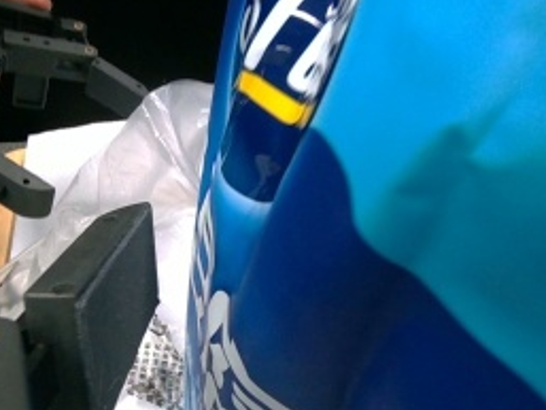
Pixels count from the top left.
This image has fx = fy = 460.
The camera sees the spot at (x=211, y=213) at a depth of 10.1 cm.
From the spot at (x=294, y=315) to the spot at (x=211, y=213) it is 3.5 cm.
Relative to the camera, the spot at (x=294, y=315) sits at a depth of 7.5 cm.
